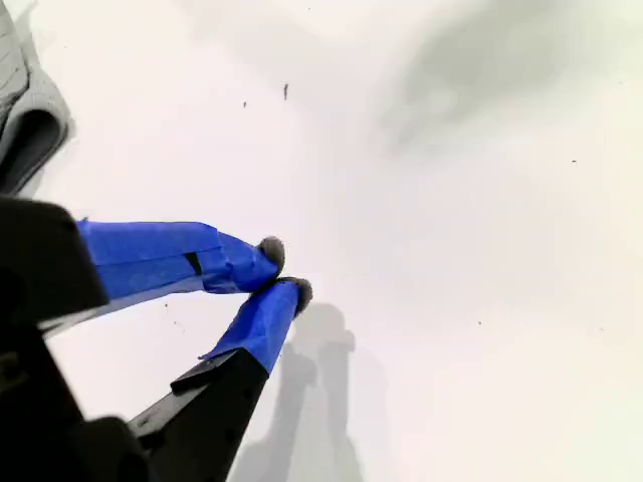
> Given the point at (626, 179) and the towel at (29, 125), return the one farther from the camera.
That would be the towel at (29, 125).
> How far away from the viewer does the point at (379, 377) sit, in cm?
That's 16.3 centimeters.
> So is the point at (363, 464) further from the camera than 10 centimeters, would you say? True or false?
True.
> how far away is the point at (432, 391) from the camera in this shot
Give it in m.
Roughly 0.154 meters.
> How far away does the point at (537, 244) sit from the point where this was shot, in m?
It's about 0.152 meters away.
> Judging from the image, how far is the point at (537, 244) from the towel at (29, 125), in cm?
approx 29.8 centimeters
